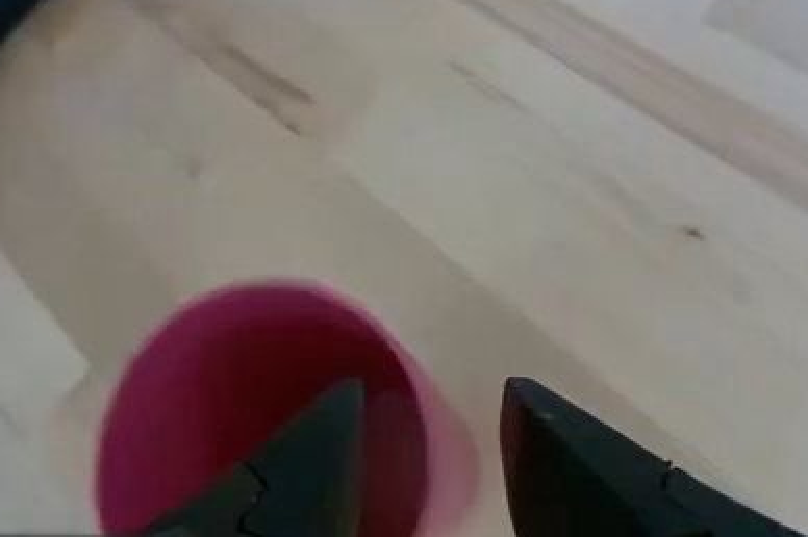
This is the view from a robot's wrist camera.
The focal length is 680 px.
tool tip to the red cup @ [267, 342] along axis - 6.2 centimetres.
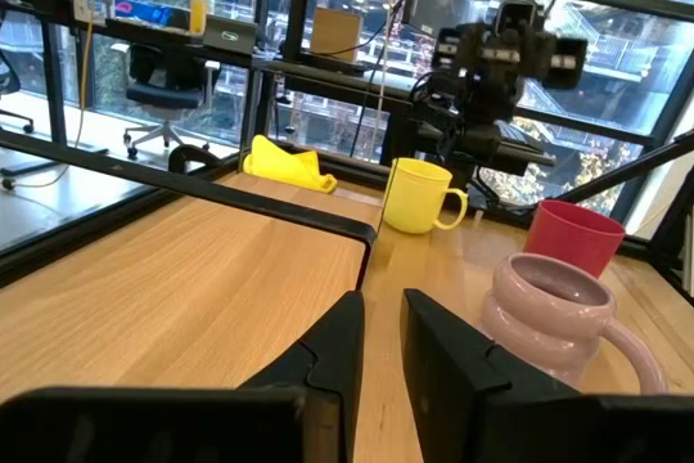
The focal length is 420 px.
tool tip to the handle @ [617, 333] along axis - 13.4 centimetres.
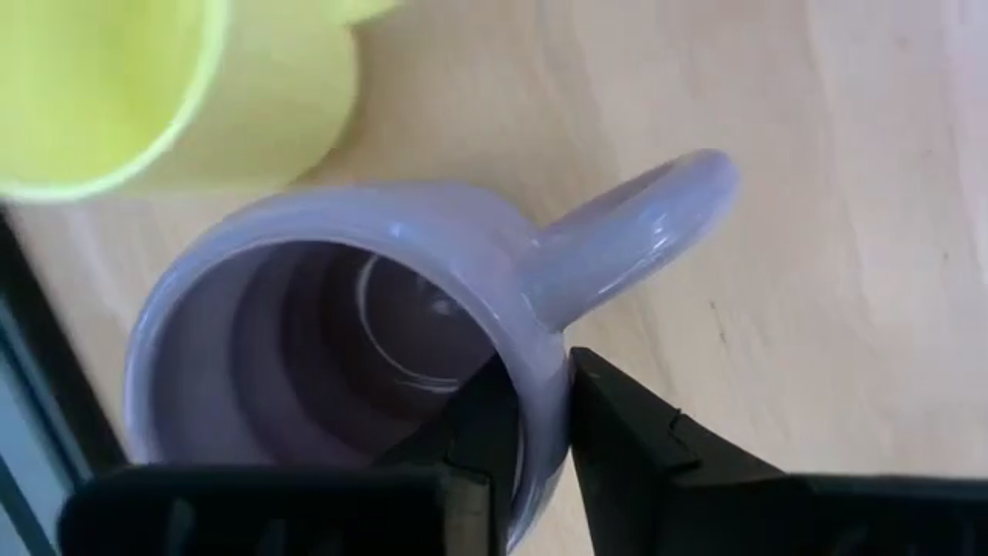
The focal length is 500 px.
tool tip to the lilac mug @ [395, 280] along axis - 5.2 centimetres.
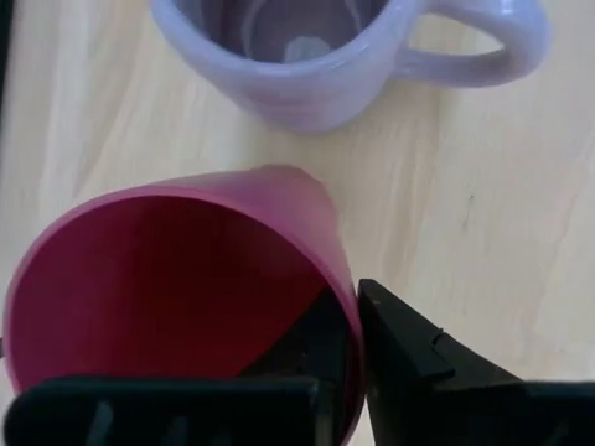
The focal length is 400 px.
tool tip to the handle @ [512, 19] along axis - 3.0 centimetres.
